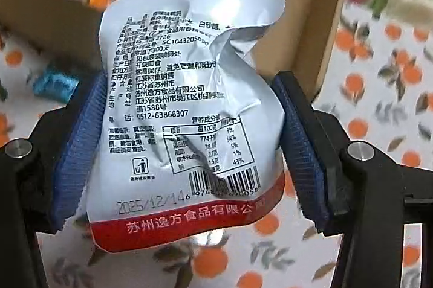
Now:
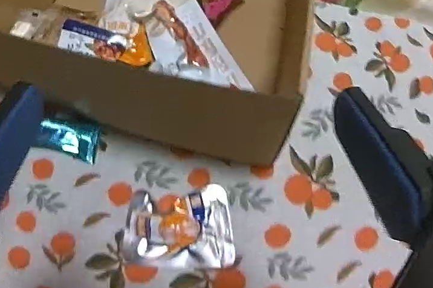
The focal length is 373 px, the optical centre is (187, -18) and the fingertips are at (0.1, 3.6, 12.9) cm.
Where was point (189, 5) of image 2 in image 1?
out of view
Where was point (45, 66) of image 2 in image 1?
[70, 20]
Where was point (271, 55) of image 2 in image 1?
[290, 45]
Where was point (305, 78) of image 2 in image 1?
[323, 73]
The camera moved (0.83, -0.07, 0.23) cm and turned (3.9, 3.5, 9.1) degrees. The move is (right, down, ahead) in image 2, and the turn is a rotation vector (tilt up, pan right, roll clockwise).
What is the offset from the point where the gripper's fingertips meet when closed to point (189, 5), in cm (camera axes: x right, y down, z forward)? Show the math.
Match in image 1: out of view, so can't triangulate
Depth ≈ 39.7 cm
Right of the camera = (x − centre x) × depth ÷ focal length = (189 − 187) × 39.7 ÷ 373 = 0.2 cm
Down from the camera = (y − centre y) × depth ÷ focal length = (5 − (-18)) × 39.7 ÷ 373 = 2.4 cm
Offset = (right, down, depth) − fingertips = (0.2, 2.4, 39.7) − (0.1, 3.6, 12.9) = (0.1, -1.2, 26.8) cm
If I closed now, would that point be between the fingertips? no
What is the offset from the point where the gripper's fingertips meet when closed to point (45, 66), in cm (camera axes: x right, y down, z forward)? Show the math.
Match in image 1: (70, 20)
Lens distortion: too large to triangulate
Depth ≈ 25.5 cm
Right of the camera ≈ -10.4 cm
Down from the camera ≈ 6.2 cm
Offset = (right, down, depth) − fingertips = (-10.4, 6.2, 25.5) − (0.1, 3.6, 12.9) = (-10.5, 2.6, 12.6) cm
If I closed now, would that point be between the fingertips? no
